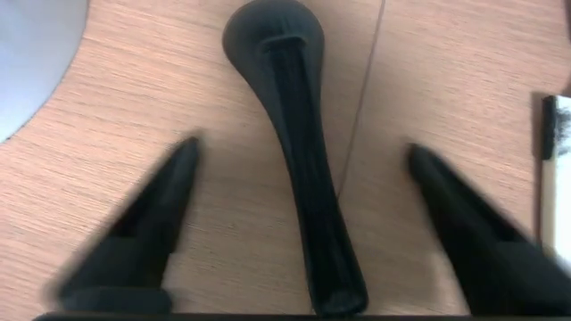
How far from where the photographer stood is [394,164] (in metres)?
0.143

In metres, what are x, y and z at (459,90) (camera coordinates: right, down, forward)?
(0.088, -0.035, 0.146)

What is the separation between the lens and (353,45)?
15.0 cm

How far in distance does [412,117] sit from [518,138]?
53 mm

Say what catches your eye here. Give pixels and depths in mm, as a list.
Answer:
- black utensil (289, 80): 138 mm

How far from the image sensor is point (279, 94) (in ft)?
0.453

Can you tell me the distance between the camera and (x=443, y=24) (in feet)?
0.492

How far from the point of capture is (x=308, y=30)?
14.4cm

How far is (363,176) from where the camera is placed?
0.142 meters

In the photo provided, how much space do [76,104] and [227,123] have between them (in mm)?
80

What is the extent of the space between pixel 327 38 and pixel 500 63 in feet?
0.291

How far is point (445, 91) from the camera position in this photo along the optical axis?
14.6 centimetres

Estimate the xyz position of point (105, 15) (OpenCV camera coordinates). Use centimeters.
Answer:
(-9.6, -7.7, 15.4)

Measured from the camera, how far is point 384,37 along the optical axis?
150 millimetres
